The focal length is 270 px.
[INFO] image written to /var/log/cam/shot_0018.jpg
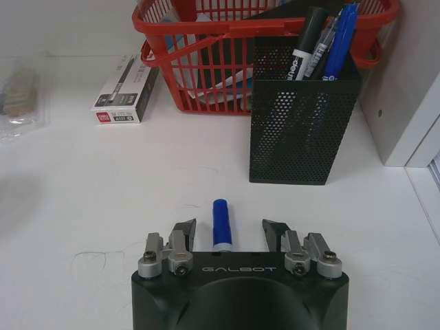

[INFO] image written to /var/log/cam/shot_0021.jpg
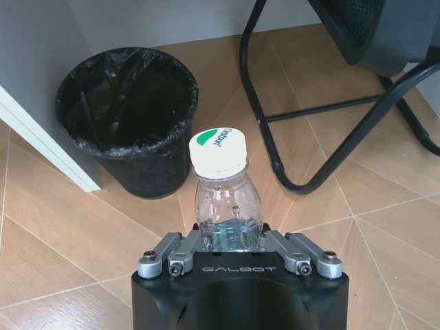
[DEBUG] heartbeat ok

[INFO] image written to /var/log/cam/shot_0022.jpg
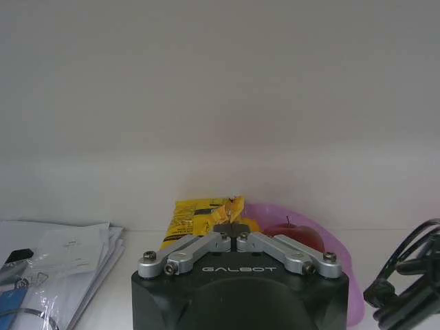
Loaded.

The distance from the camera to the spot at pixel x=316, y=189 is 16.3 inches.
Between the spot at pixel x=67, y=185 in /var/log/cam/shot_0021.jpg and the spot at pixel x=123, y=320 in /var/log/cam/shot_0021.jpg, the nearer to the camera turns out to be the spot at pixel x=123, y=320 in /var/log/cam/shot_0021.jpg.
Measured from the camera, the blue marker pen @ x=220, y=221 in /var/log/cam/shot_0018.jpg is 8.6 inches away.
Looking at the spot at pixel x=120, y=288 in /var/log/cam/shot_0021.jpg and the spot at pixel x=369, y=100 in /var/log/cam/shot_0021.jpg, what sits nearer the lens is the spot at pixel x=120, y=288 in /var/log/cam/shot_0021.jpg.
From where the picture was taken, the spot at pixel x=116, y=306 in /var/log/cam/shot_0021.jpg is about 22.5 inches away.
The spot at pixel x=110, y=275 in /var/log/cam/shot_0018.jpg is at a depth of 8.3 inches.
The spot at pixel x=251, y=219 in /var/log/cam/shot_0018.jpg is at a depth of 9.3 inches.
